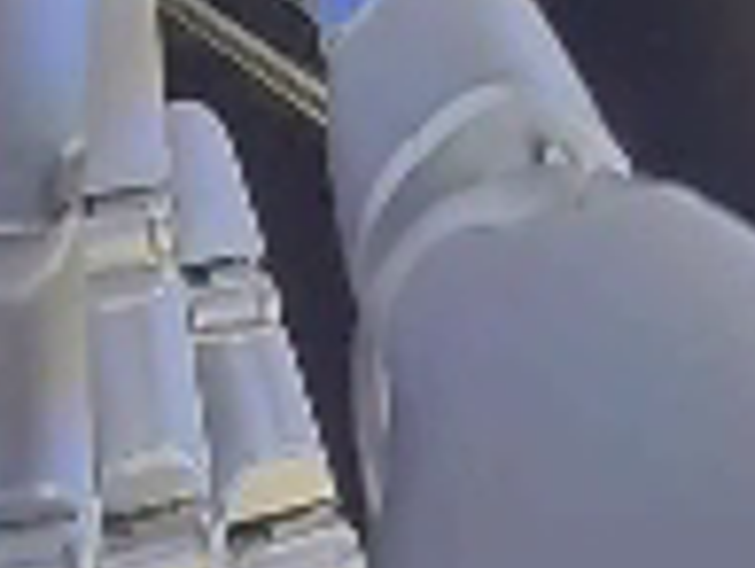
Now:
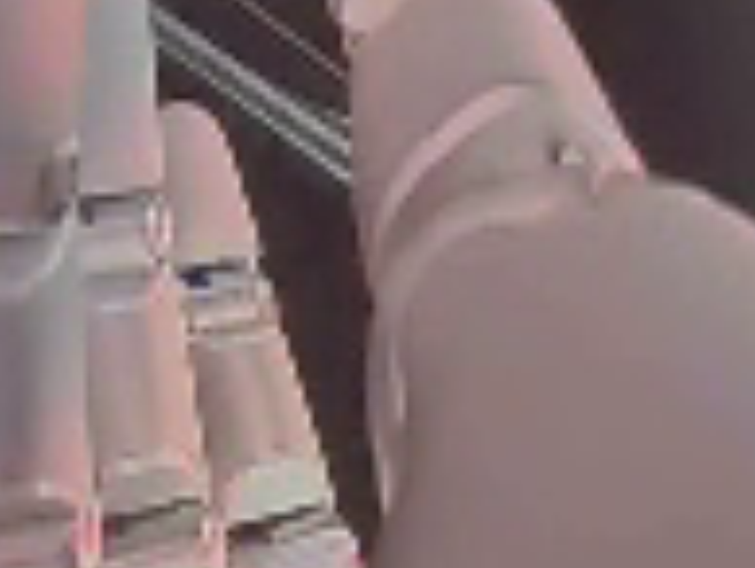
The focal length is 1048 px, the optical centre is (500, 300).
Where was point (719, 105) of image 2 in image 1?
[725, 87]
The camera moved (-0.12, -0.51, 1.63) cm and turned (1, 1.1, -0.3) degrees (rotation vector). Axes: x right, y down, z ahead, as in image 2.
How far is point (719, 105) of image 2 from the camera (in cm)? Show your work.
Match in image 1: (725, 87)
Lens distortion: too large to triangulate
Depth ≈ 135.5 cm
